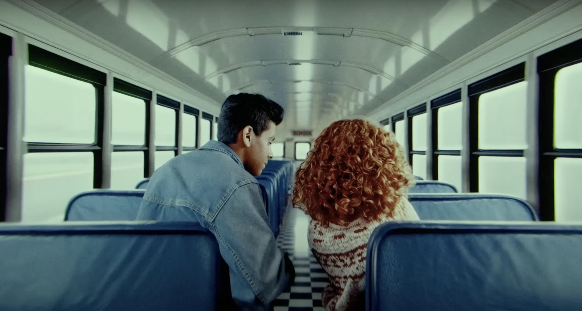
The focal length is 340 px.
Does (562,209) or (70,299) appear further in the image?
(562,209)

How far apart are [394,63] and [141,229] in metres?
3.51

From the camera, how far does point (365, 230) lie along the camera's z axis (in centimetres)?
126

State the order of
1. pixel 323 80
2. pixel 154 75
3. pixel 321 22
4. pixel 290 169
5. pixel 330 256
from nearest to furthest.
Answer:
pixel 330 256, pixel 321 22, pixel 154 75, pixel 323 80, pixel 290 169

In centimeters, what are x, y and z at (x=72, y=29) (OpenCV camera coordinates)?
(-163, -95, 252)

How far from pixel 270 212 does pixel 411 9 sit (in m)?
1.88

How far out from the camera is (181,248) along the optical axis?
3.53 ft

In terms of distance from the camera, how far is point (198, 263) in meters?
1.08

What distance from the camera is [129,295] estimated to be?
3.53ft

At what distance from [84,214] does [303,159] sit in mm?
15029

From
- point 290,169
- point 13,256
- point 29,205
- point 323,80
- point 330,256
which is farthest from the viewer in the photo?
point 290,169

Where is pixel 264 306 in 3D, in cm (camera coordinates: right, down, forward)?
(-9, 51, 114)

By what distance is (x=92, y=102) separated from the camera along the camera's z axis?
3031mm

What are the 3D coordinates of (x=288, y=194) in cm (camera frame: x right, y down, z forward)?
(-6, 84, 736)

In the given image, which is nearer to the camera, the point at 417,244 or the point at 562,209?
the point at 417,244

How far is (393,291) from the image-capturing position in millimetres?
1033

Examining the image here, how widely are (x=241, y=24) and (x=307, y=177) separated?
2.03 m

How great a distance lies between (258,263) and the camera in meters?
1.10

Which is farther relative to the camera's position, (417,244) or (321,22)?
(321,22)

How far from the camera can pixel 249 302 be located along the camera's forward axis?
1111mm

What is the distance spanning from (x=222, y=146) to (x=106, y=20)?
1.93m

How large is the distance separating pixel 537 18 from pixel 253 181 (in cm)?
234

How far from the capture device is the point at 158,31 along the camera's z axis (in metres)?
2.87
